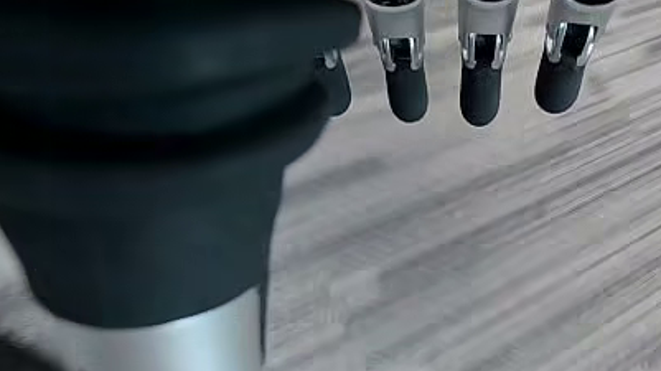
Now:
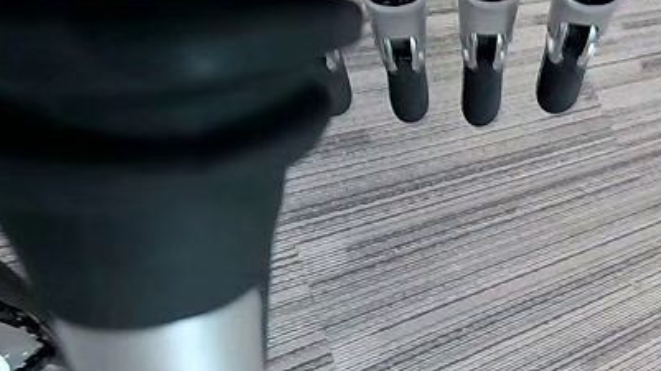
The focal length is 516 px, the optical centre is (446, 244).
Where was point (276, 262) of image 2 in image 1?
[308, 304]
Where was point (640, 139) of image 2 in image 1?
[659, 124]
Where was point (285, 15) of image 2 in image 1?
on the gripper
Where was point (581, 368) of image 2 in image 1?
out of view
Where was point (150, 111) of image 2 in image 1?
on the gripper
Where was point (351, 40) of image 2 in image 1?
on the gripper
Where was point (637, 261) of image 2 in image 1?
out of view
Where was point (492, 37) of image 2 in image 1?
on the gripper
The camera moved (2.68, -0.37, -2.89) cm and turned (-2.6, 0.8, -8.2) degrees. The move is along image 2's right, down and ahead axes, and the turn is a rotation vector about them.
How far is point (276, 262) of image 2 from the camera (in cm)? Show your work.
Same point in image 1: (308, 304)
Lens distortion: small
Without the rotation = (308, 304) rotated by (2.6, -0.8, 8.2) degrees = (295, 260)
Disparity in x = 295 − 276 = 19 px
Pixels from centre = 295 − 446 = -151 px
Depth = (focal length × move right − pixels from centre × move ahead) / disparity = (516 × 2.68 − (-151) × (-2.89)) / 19 = (1382.88 − 436.39) / 19 = 946.49 / 19 = 49.8 cm
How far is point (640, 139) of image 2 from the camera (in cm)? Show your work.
Same point in image 1: (659, 124)
Lens distortion: small
Without the rotation = (659, 124) rotated by (2.6, -0.8, 8.2) degrees = (669, 131)
Disparity in x = 669 − 640 = 29 px
Pixels from centre = 669 − 446 = 223 px
Depth = (focal length × move right − pixels from centre × move ahead) / disparity = (516 × 2.68 − 223 × (-2.89)) / 29 = (1382.88 − (-644.47)) / 29 = 2027.35 / 29 = 69.9 cm
